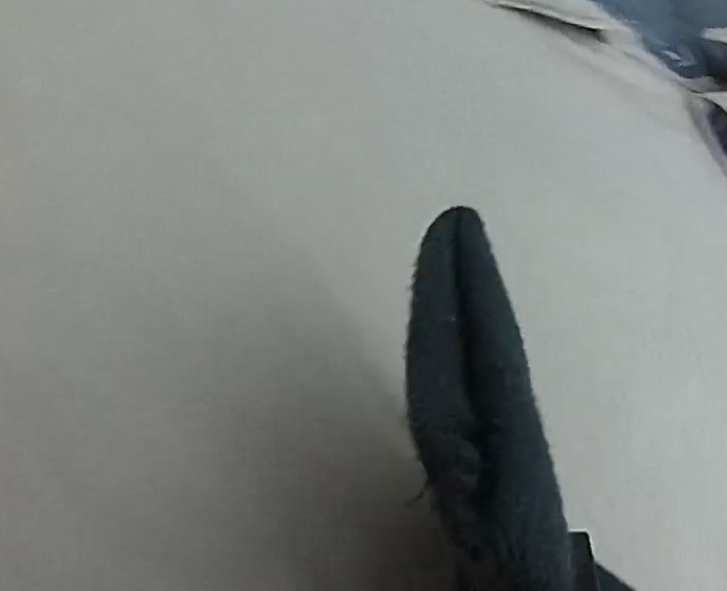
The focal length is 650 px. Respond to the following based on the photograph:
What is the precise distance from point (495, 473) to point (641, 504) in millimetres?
181

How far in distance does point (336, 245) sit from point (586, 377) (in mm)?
119

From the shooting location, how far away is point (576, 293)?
0.933ft

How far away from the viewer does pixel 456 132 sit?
0.307 metres

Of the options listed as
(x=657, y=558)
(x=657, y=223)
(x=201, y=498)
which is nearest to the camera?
(x=201, y=498)

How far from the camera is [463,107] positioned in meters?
0.324

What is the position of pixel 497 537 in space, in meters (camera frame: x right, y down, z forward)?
(0.018, 0.034, 0.084)

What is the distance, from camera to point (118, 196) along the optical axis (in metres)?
0.190

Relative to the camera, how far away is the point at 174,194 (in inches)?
7.91

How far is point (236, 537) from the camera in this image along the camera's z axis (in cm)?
15.2

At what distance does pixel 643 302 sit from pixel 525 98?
0.146 metres

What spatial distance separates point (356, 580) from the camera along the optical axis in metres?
0.159

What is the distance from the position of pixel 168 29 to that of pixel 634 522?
274 millimetres

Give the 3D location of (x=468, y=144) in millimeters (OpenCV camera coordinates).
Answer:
(48, -74, 305)

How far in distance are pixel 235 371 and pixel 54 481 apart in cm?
6.1

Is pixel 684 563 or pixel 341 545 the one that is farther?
pixel 684 563

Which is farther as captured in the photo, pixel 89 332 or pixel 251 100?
pixel 251 100

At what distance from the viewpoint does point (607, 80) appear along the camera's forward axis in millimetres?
480

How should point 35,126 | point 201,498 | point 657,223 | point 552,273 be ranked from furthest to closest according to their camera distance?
point 657,223 → point 552,273 → point 35,126 → point 201,498

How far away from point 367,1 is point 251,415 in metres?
0.256

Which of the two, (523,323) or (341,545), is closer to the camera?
(341,545)

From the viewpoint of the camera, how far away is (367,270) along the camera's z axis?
0.740 feet

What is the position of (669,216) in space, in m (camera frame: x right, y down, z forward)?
(0.206, -0.059, 0.401)
